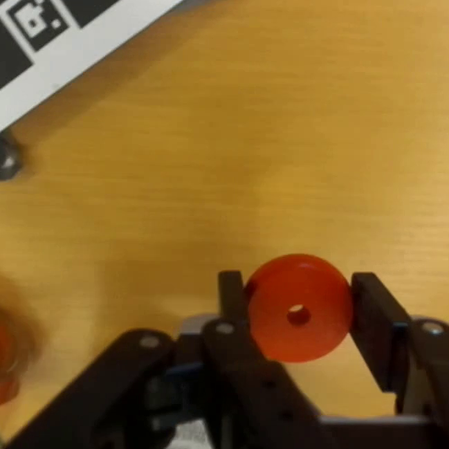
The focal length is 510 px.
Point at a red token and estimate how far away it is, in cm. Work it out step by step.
Pixel: (299, 288)
Edges: (294, 254), (306, 361)
Apparent span = sqrt((306 - 294)^2 + (361 - 254)^2) = 108 px
Real span: about 3.6 cm
Distance from the camera = focal length * real span / apparent span = 510 * 3.6 / 108 = 17.0 cm
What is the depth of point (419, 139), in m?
0.20
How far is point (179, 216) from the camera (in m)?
0.22
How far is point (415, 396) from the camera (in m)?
0.11
